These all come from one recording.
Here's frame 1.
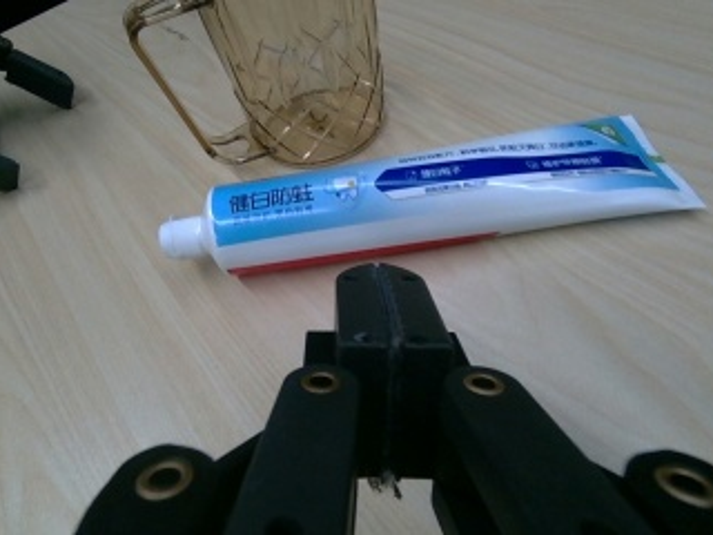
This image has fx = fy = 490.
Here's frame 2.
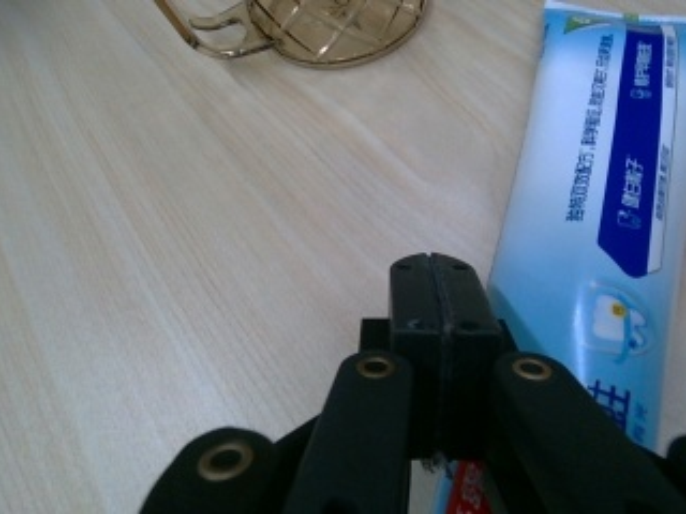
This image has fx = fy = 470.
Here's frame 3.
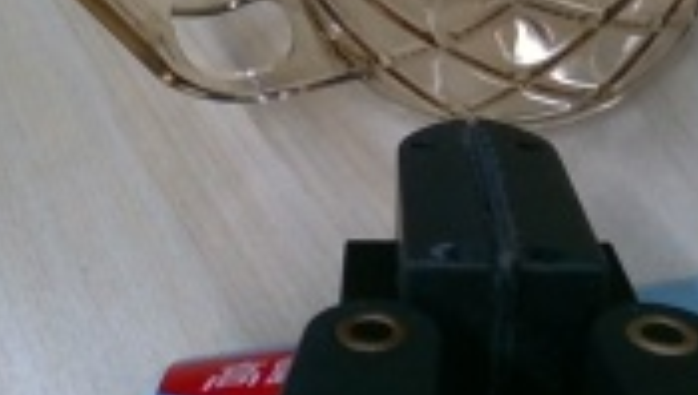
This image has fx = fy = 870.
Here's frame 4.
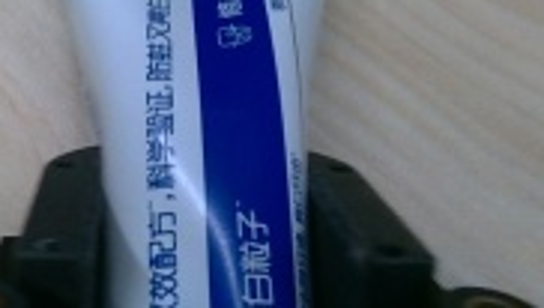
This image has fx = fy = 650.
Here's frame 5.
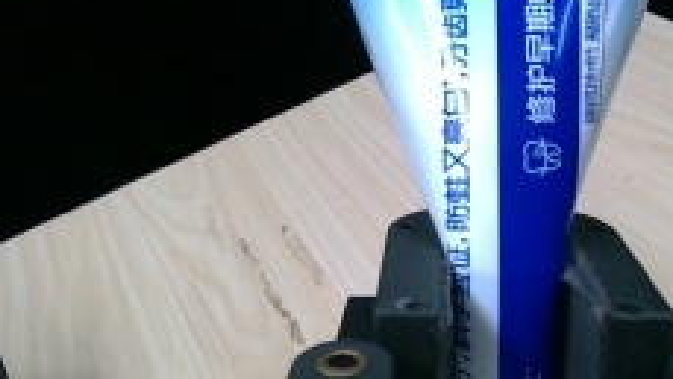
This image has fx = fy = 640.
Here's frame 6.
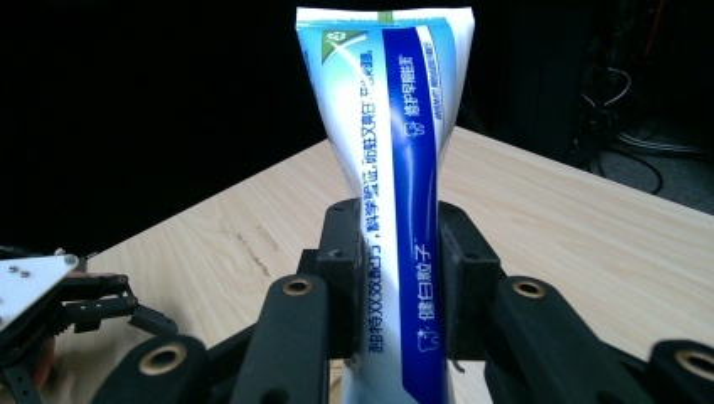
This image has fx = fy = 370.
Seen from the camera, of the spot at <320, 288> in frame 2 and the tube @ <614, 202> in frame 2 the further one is the spot at <320, 288> in frame 2.
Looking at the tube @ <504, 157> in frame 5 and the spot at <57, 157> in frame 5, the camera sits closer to the tube @ <504, 157> in frame 5.
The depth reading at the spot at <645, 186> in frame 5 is 32.1 centimeters.
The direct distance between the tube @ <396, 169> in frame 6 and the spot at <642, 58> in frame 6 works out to 180.6 centimeters.
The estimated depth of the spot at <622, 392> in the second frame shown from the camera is 9.4 centimeters.
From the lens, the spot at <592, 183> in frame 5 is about 33.4 centimeters away.
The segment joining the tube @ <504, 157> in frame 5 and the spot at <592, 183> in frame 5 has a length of 28.2 centimeters.
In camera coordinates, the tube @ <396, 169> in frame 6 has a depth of 8.6 centimeters.
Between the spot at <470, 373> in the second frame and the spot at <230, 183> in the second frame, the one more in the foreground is the spot at <470, 373> in the second frame.
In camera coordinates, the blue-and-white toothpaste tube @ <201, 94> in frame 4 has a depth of 8.5 centimeters.
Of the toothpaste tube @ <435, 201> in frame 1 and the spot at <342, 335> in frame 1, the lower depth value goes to the spot at <342, 335> in frame 1.
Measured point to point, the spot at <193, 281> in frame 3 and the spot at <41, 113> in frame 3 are 4.9 centimeters apart.
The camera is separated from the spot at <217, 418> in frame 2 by 12.7 centimeters.
